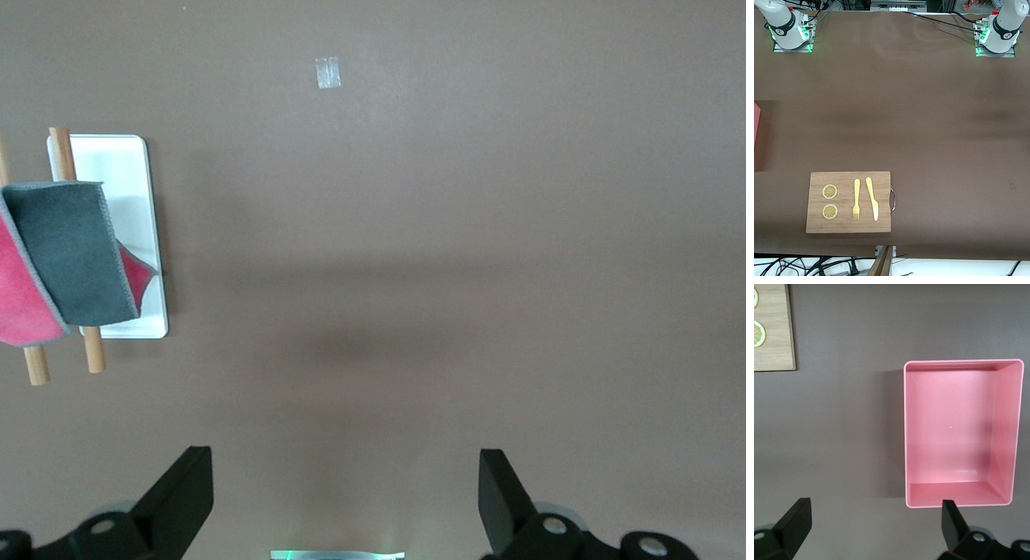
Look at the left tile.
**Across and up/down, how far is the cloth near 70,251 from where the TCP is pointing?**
0.265 m to the left and 0.071 m up, then it's aligned.

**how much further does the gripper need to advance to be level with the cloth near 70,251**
Looks like 0.244 m.

